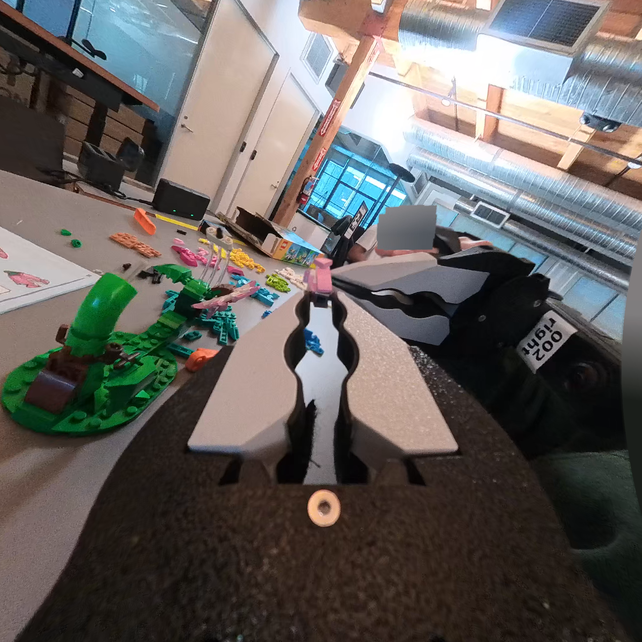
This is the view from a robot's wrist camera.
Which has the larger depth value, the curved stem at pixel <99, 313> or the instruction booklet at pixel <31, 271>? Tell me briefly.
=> Farther: the instruction booklet
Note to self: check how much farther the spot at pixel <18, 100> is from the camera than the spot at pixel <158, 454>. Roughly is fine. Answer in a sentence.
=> The gap is 2.4 m.
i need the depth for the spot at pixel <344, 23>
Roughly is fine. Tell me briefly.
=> 3.3 m from the camera.
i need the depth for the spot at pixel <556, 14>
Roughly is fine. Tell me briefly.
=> Roughly 1.8 m from the viewpoint.
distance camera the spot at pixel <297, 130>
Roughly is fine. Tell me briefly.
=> Roughly 4.7 m from the viewpoint.
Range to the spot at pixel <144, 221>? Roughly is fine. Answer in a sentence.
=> The depth is 0.4 m.
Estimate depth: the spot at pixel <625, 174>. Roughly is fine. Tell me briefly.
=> Estimated at 3.7 m.
